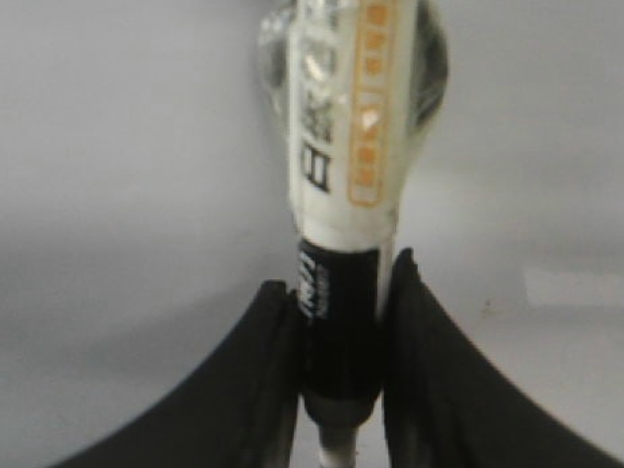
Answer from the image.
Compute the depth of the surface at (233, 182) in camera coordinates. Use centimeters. ~12.5 centimeters
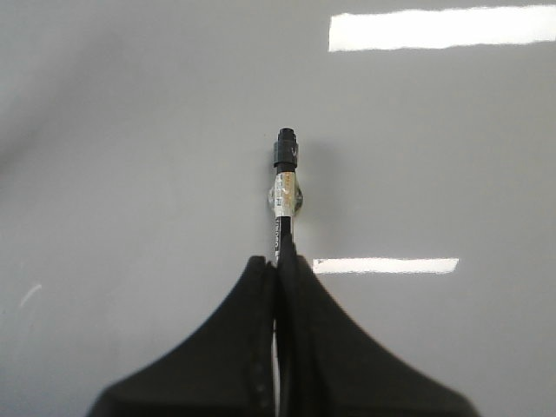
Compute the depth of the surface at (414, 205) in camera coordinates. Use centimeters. ~37.4 centimeters
